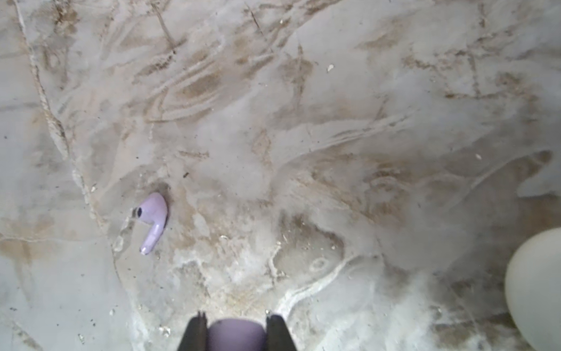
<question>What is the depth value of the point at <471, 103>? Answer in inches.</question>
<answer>7 inches</answer>
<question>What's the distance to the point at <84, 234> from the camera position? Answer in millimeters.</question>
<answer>210 millimeters</answer>
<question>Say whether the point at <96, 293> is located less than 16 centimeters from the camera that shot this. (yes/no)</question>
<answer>no</answer>
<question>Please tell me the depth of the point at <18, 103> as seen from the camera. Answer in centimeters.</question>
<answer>22 centimeters</answer>
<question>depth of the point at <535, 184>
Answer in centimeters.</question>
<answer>17 centimeters</answer>
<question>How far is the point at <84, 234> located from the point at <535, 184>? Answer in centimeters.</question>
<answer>23 centimeters</answer>
